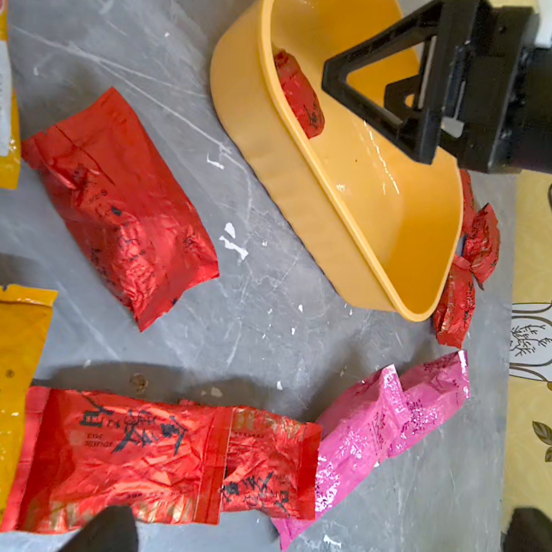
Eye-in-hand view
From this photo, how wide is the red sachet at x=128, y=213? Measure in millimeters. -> Around 52 millimeters, I'd say.
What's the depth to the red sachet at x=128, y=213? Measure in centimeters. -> Around 19.3 centimeters.
